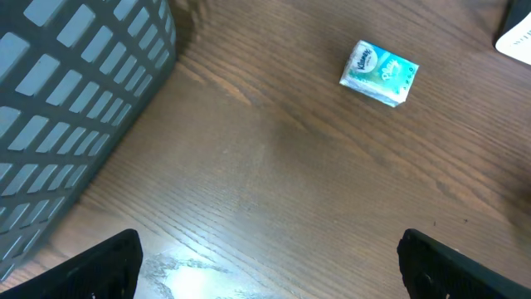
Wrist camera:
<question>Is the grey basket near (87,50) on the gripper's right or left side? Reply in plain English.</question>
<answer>Measured against the claw, the grey basket near (87,50) lies left.</answer>
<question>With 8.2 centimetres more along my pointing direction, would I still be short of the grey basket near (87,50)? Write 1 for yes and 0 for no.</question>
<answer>1</answer>
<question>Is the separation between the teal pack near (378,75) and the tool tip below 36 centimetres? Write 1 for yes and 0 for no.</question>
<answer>1</answer>
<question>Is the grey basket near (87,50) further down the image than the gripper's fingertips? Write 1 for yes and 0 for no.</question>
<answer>0.</answer>
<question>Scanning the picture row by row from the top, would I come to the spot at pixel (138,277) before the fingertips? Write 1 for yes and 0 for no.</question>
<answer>0.</answer>
